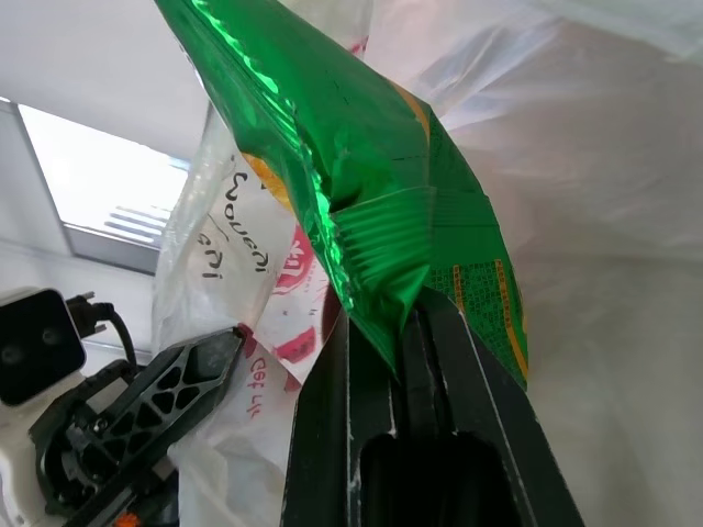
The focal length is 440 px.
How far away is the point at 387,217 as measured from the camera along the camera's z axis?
70 mm

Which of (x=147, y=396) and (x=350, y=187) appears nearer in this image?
(x=350, y=187)

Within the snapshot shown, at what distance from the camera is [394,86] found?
10.6 cm

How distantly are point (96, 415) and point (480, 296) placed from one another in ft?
0.47

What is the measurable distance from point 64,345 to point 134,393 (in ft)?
0.12

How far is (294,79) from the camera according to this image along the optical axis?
76mm

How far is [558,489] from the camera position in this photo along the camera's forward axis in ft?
0.18

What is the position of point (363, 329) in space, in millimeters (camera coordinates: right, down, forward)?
(3, 10, 65)

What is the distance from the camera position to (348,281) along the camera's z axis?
0.07m

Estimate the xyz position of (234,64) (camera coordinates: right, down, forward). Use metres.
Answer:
(-0.021, -0.038, 0.082)

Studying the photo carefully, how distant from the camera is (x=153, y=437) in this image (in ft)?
0.51

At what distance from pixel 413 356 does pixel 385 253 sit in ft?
0.05

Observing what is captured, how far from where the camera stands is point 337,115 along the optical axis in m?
0.07

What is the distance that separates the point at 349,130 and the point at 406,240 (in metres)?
0.02

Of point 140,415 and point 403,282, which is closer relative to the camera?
point 403,282

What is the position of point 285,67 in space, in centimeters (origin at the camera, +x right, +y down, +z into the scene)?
(-1.1, -3.5, 7.7)

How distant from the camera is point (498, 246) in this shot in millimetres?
140

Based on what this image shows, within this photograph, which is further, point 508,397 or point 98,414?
point 98,414

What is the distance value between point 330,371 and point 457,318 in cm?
2.3

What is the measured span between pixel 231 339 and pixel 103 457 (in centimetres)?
6.0

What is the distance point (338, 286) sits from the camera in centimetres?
6.6
